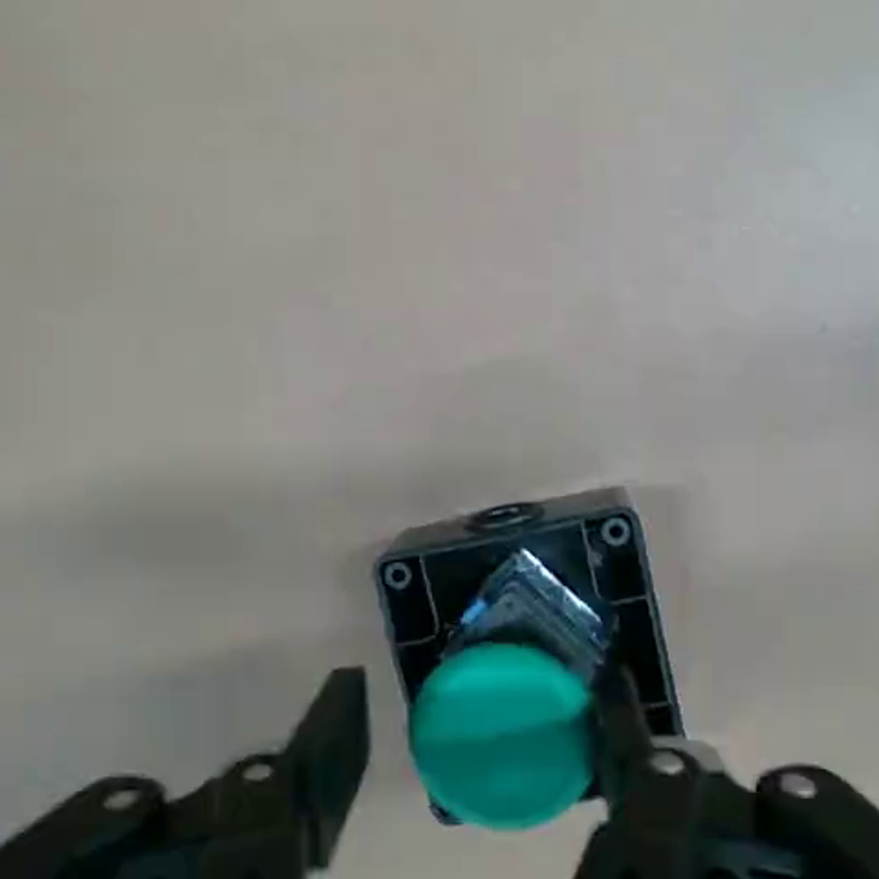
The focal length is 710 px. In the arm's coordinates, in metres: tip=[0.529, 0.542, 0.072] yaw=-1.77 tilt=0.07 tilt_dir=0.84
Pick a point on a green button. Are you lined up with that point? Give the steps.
Green button: pixel (502, 735)
Spot straight below the gripper: (485, 691)
Offset right in the image ≈ 0.005 m
Offset up in the image ≈ -0.002 m
Image right, in the arm's axes = (cos(yaw), sin(yaw)) = (cos(-1.77), sin(-1.77)) = (-0.198, -0.980)
Image up, in the arm's axes = (-sin(yaw), cos(yaw)) = (0.980, -0.198)
Move = offset right * image right + offset up * image up = 0.005 * (-0.198, -0.980) + (-0.002) * (0.980, -0.198) = (-0.003, -0.005) m
Goal = tip + move = (0.529, 0.542) + (-0.003, -0.005) = (0.526, 0.537) m
Distance to move = sqrt((-0.003)^2 + (-0.005)^2) = 0.006 m
Lined up (within 0.02 m)? 0.006 < 0.02, so yes
